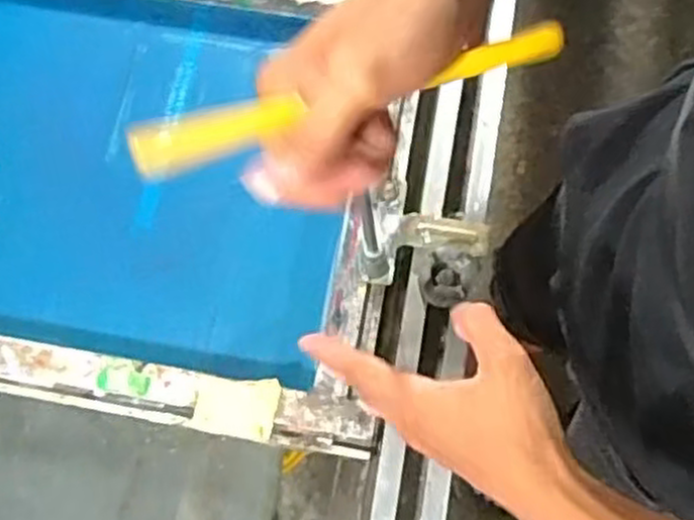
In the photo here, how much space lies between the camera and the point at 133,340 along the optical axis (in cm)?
60.6

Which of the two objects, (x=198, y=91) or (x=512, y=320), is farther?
(x=512, y=320)

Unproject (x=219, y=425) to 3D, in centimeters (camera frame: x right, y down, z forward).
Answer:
(-9.0, 11.7, 56.4)

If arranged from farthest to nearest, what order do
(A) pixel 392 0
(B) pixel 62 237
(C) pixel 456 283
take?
(B) pixel 62 237 → (C) pixel 456 283 → (A) pixel 392 0

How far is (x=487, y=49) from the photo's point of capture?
0.314 m

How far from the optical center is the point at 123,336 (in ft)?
1.992

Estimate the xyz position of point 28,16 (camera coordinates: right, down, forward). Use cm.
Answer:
(-27.8, -21.3, 68.1)

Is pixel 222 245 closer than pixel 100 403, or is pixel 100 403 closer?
pixel 100 403

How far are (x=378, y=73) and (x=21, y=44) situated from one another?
0.496 m

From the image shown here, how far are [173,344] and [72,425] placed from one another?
91 mm

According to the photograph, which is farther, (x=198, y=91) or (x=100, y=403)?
(x=198, y=91)

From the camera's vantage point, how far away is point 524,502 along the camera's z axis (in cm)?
39.9

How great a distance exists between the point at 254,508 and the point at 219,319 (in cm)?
14.1

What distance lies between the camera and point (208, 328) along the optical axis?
609 mm

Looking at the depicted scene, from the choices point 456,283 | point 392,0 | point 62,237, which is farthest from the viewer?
point 62,237

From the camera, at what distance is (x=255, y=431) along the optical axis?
55.8cm

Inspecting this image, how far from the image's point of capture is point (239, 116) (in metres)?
0.317

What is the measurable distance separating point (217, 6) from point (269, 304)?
0.268 metres

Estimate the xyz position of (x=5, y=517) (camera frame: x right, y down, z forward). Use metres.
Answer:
(-0.242, 0.182, 0.569)

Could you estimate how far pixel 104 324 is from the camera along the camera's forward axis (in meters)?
0.610

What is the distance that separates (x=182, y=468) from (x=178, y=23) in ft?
1.216

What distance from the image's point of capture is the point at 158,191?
64.7 centimetres

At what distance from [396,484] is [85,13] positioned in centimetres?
47.4
